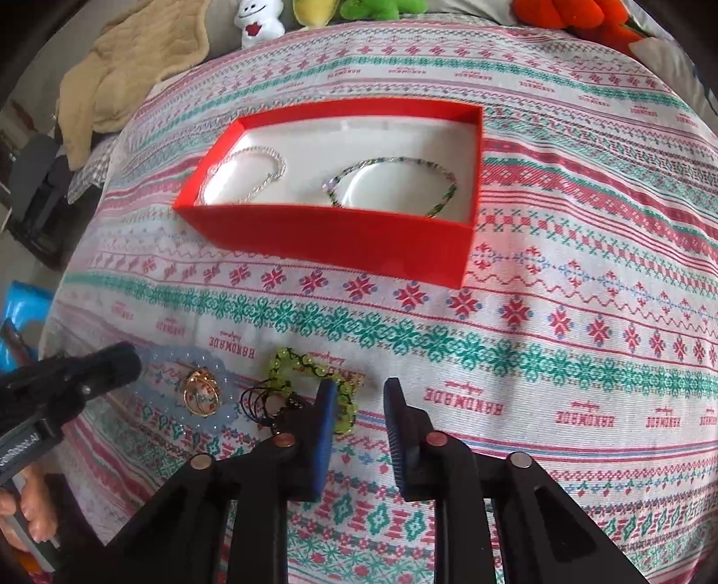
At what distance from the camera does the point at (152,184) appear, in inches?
Approximately 10.0 inches.
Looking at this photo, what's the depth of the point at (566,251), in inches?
Approximately 5.1 inches.
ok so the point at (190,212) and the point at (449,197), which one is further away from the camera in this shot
The point at (190,212).
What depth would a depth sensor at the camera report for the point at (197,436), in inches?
Approximately 5.4 inches.
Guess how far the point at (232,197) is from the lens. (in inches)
Approximately 6.2 inches.
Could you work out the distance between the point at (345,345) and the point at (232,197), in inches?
Approximately 4.6 inches.
